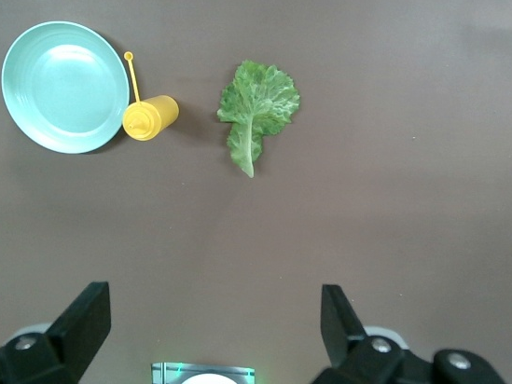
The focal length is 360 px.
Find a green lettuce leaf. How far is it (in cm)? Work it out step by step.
Pixel: (260, 100)
Edges: (228, 146), (280, 71)
Size in the image = √((280 − 228)² + (146 − 71)²) = 91 px
Actual size ≈ 14.0 cm
Distance = focal length × actual size ÷ size in the image = 360 × 14.0 ÷ 91 = 55.4 cm
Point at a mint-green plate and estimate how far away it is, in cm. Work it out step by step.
Pixel: (65, 83)
Edges: (65, 21), (65, 152)
Size in the image = 152 − 21 = 131 px
Actual size ≈ 19.8 cm
Distance = focal length × actual size ÷ size in the image = 360 × 19.8 ÷ 131 = 54.4 cm
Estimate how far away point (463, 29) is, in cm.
53.3
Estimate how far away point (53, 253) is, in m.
0.641
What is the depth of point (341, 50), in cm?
54.6
